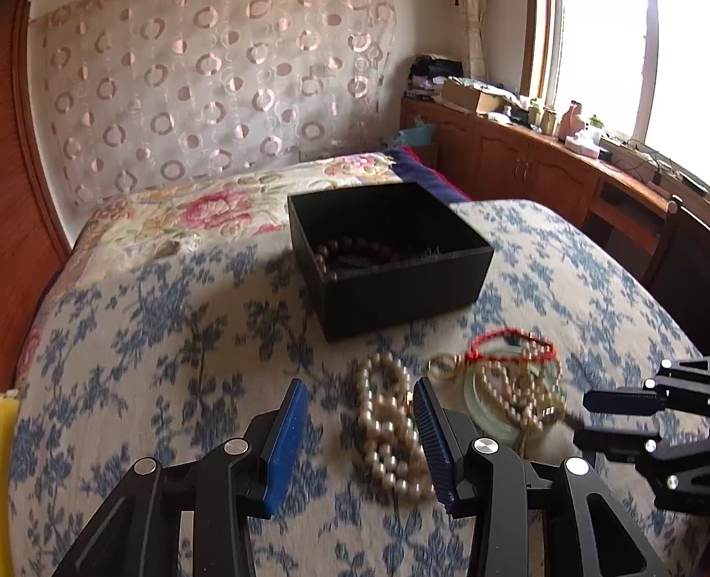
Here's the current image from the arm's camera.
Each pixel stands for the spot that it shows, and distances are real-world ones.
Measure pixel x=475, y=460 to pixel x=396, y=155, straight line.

approximately 1.49 meters

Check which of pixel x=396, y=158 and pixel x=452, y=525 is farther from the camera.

pixel x=396, y=158

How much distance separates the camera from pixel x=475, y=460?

approximately 0.07 meters

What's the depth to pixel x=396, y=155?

approximately 1.39 meters

